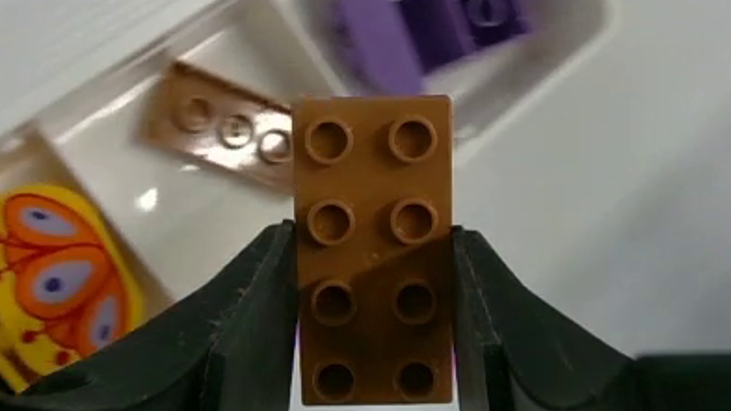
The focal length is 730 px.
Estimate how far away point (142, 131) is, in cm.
26.4
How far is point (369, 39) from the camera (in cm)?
27.3
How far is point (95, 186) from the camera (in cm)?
25.6
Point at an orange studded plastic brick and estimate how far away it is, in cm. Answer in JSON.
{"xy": [371, 153], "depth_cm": 13.8}
